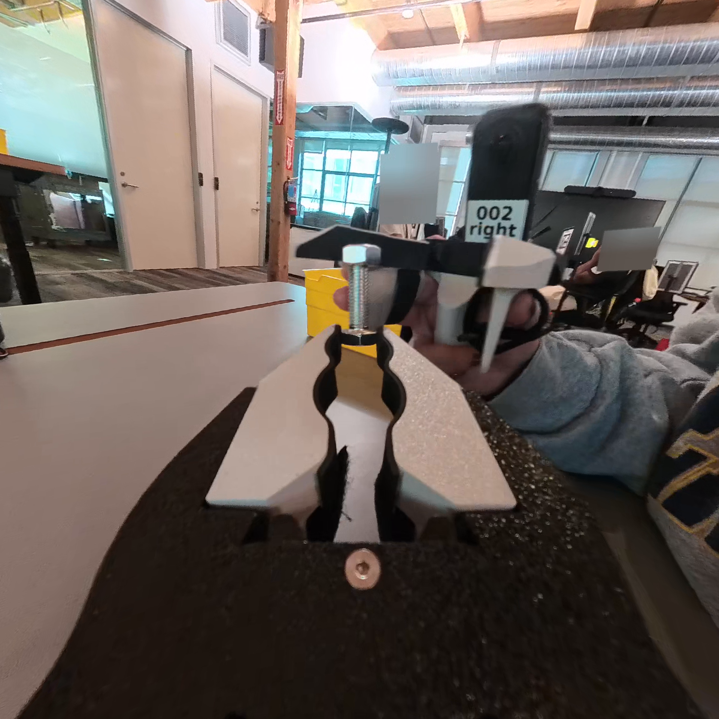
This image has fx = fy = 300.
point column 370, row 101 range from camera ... 172.0 inches
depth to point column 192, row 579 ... 1.9 inches
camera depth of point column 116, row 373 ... 12.1 inches
